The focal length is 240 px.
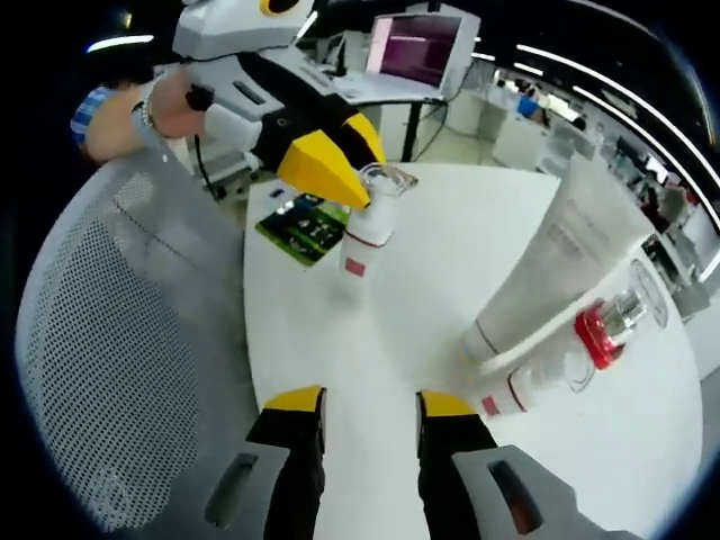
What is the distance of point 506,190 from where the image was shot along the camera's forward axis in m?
0.425

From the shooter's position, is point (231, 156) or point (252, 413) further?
point (231, 156)

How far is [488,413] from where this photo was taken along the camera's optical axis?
13.0 centimetres

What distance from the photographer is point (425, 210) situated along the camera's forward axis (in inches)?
13.14

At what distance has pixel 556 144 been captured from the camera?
1.221 metres

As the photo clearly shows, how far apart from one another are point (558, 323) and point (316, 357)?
288 millimetres

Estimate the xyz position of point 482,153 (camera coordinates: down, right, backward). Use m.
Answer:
(-1.589, 1.335, -2.443)

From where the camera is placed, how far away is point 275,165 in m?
0.098

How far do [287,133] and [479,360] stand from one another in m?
0.223

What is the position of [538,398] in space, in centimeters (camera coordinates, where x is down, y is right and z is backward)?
(6.2, 8.7, -9.3)

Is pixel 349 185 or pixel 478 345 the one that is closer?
pixel 349 185

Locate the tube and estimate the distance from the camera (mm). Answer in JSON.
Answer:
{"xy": [551, 264], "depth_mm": 111}

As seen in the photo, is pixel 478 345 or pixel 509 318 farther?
pixel 478 345

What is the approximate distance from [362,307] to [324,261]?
0.071m

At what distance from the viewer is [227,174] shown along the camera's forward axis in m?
1.033

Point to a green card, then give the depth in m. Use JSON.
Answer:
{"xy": [298, 219], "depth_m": 0.297}

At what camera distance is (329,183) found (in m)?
0.103

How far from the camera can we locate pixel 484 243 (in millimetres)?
305

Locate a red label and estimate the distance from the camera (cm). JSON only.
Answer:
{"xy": [356, 268], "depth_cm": 16.1}
